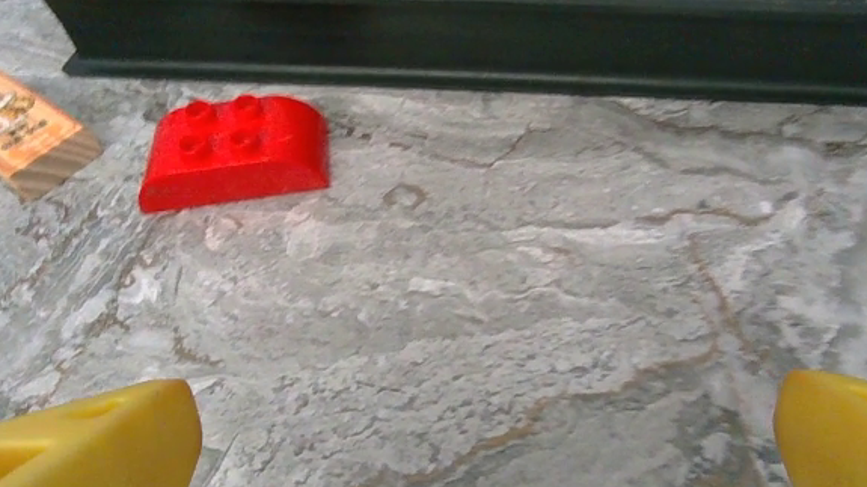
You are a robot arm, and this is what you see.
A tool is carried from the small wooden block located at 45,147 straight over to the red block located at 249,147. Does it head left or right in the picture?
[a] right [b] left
a
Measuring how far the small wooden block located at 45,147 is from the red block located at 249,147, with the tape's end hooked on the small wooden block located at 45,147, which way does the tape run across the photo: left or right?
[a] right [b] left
a
